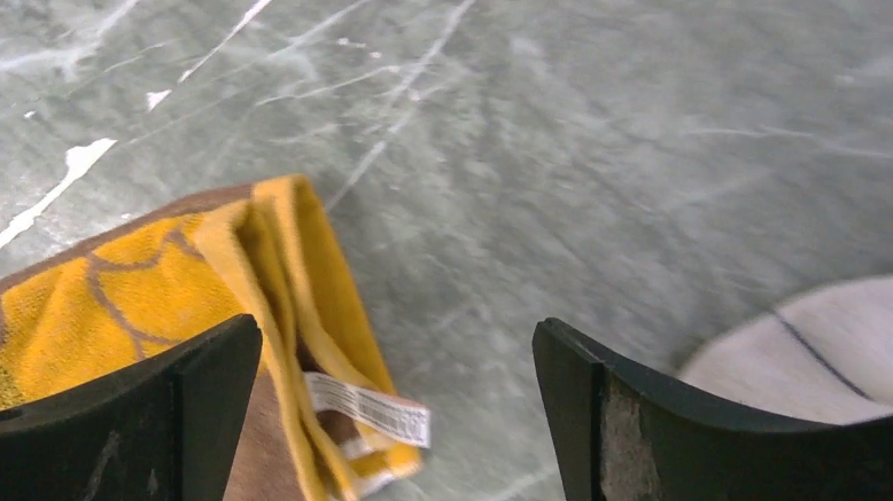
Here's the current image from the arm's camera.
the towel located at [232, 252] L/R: left
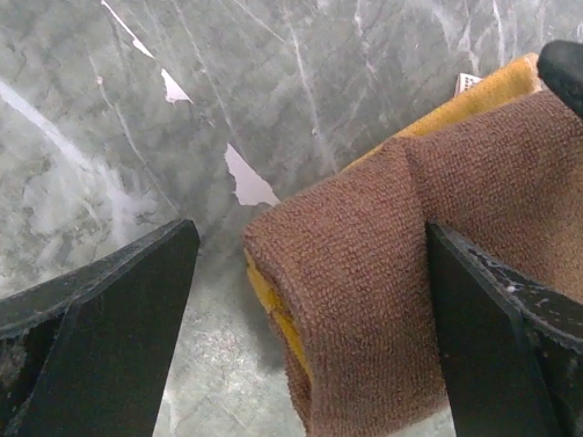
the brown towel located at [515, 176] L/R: right
